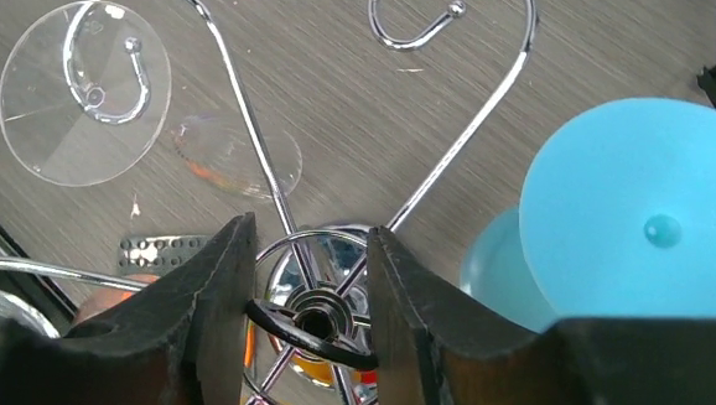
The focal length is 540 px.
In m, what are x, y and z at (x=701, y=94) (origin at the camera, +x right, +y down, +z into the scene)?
(0.318, -0.101, 0.511)

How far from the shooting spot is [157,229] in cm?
49.2

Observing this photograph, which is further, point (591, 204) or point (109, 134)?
point (109, 134)

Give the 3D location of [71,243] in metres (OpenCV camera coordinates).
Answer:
(-0.272, 0.039, 0.491)

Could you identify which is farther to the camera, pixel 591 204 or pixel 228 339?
pixel 591 204

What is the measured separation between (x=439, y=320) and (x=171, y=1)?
54.2 cm

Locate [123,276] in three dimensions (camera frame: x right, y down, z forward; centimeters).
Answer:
(-21.5, 6.8, 47.9)

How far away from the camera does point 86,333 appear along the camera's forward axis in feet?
0.235

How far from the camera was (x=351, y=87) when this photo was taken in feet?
1.686

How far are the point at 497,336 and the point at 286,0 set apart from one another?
514 millimetres

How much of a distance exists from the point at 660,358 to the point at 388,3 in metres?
0.537

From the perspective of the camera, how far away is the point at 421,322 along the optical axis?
0.081 m

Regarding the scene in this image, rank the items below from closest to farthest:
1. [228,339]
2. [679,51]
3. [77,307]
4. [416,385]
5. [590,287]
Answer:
[416,385] < [228,339] < [590,287] < [77,307] < [679,51]

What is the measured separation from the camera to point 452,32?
0.523 meters

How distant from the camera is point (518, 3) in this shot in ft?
1.730

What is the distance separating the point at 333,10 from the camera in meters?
0.527

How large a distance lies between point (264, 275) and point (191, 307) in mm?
400

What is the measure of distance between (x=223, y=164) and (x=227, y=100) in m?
0.064

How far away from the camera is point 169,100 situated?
20.06 inches

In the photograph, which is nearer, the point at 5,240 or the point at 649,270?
the point at 649,270

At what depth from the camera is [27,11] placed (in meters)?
0.530

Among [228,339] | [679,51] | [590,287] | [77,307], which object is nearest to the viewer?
[228,339]

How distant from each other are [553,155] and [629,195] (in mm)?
23
